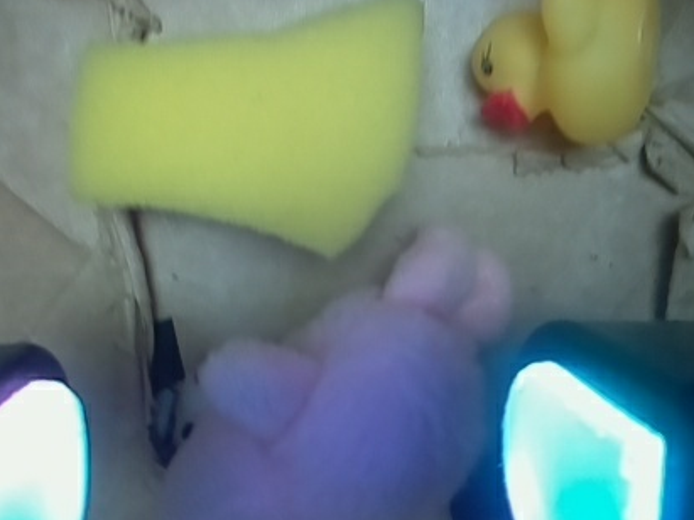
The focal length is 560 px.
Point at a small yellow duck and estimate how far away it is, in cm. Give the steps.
Pixel: (576, 63)
Edges: (490, 25), (655, 57)
Apparent size = sqrt((655 - 490)^2 + (57 - 25)^2) = 168 px
Real size: about 2.8 cm
Distance = focal length * real size / apparent size = 560 * 2.8 / 168 = 9.3 cm
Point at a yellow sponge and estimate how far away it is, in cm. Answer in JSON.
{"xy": [277, 132], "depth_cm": 9.1}
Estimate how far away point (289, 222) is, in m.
0.094
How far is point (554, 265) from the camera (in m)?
0.114
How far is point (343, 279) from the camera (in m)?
0.119
